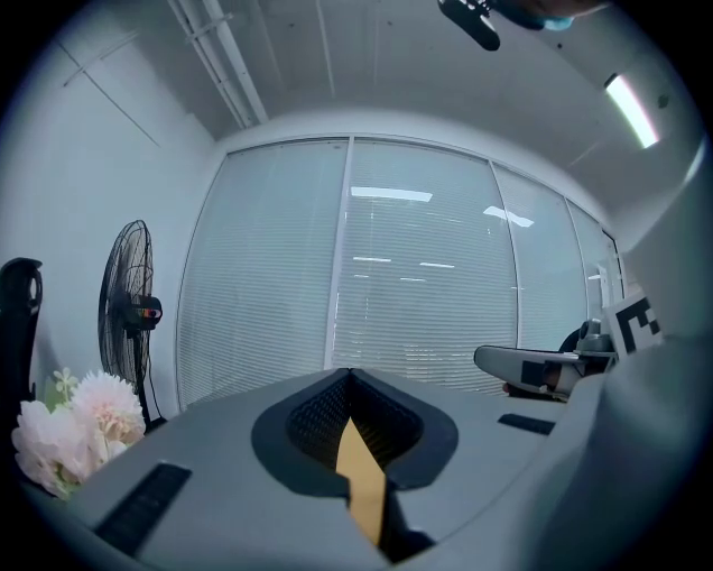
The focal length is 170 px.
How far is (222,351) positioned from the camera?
0.815m

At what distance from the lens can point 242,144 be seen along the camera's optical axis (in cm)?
107.1

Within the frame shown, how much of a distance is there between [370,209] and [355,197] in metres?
0.118

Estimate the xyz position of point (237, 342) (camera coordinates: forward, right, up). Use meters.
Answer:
(0.823, -0.682, -0.328)

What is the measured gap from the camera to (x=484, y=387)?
0.745 meters

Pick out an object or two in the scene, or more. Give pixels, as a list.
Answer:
- long strip light (631, 111)

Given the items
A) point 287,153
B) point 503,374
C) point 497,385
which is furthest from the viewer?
point 287,153

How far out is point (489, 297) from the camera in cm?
83.7

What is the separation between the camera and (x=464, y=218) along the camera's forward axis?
923 mm

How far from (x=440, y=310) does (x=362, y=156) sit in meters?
1.118

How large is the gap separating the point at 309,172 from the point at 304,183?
10.3 cm

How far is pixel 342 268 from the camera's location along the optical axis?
2.883 feet

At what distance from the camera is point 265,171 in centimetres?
101.8

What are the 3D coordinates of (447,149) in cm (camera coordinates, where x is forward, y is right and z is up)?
(101.1, 70.9, 105.4)

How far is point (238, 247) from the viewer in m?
0.921

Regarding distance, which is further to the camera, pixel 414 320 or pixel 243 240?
pixel 243 240

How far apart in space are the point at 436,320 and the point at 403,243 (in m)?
0.446

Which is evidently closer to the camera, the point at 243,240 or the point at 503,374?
the point at 503,374
